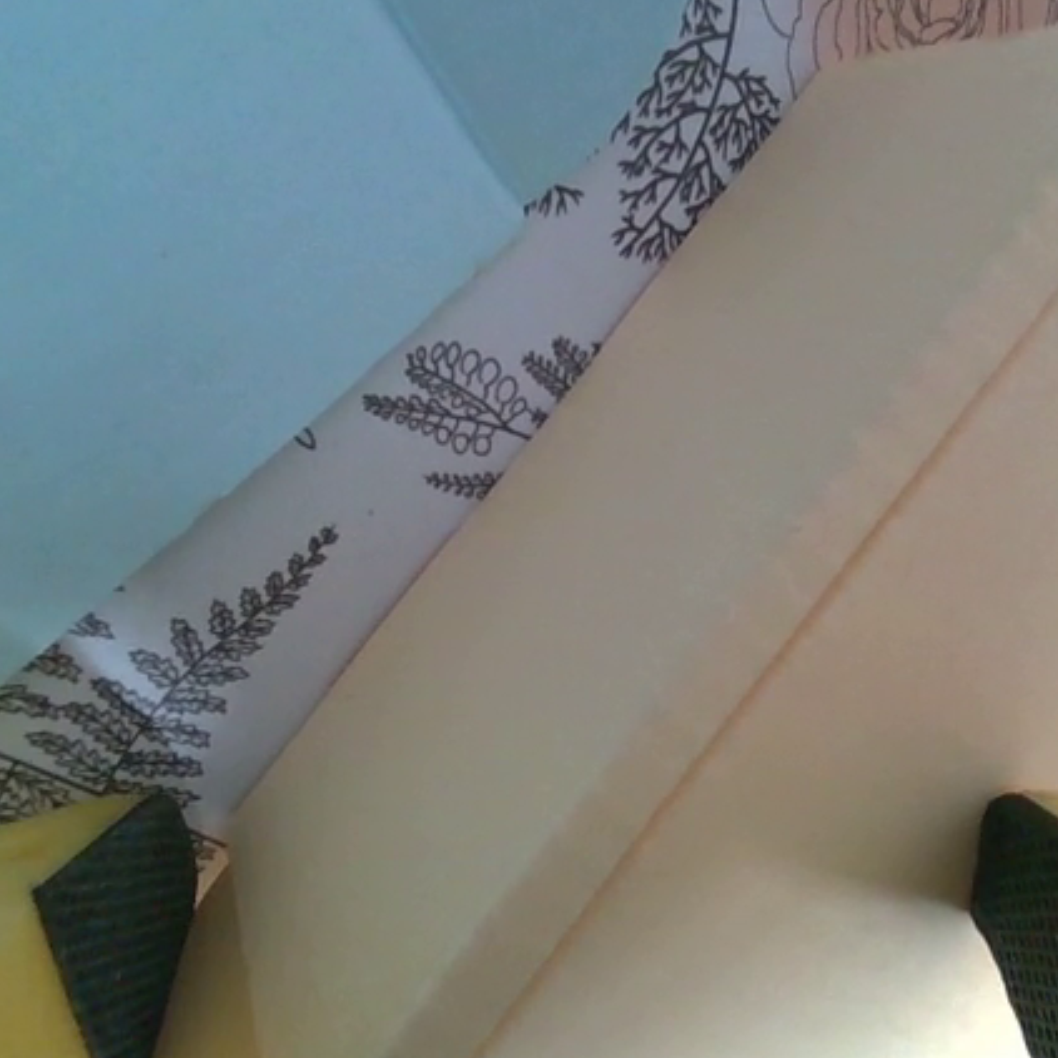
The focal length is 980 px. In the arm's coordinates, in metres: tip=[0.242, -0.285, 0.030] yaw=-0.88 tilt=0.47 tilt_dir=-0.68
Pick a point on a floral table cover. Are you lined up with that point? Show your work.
Floral table cover: pixel (199, 665)
Going straight down, the gripper lands at: (581, 837)
Offset right in the picture ≈ -0.030 m
Offset up in the picture ≈ 0.017 m
Picture right, in the arm's axes = (cos(yaw), sin(yaw)) = (cos(-0.88), sin(-0.88)) = (0.637, -0.771)
Picture up, in the arm's axes = (-sin(yaw), cos(yaw)) = (0.771, 0.637)
Move = offset right × picture right + offset up × picture up = -0.030 × (0.637, -0.771) + 0.017 × (0.771, 0.637) = (-0.006, 0.034) m
Target = tip + move = (0.242, -0.285) + (-0.006, 0.034) = (0.236, -0.251) m
Distance to move = √((-0.006)² + 0.034²) = 0.035 m
Lined up (within 0.02 m)? 0.035 ≥ 0.02, so no
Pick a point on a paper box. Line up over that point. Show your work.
Paper box: pixel (941, 497)
Going straight down, the gripper lands at: (581, 837)
Offset right in the picture ≈ 0.022 m
Offset up in the picture ≈ 0.038 m
Picture right, in the arm's axes = (cos(yaw), sin(yaw)) = (cos(-0.88), sin(-0.88)) = (0.637, -0.771)
Picture up, in the arm's axes = (-sin(yaw), cos(yaw)) = (0.771, 0.637)
Move = offset right × picture right + offset up × picture up = 0.022 × (0.637, -0.771) + 0.038 × (0.771, 0.637) = (0.043, 0.007) m
Target = tip + move = (0.242, -0.285) + (0.043, 0.007) = (0.285, -0.278) m
Distance to move = √(0.043² + 0.007²) = 0.044 m
Lined up already (within 0.02 m)? 0.044 ≥ 0.02, so no
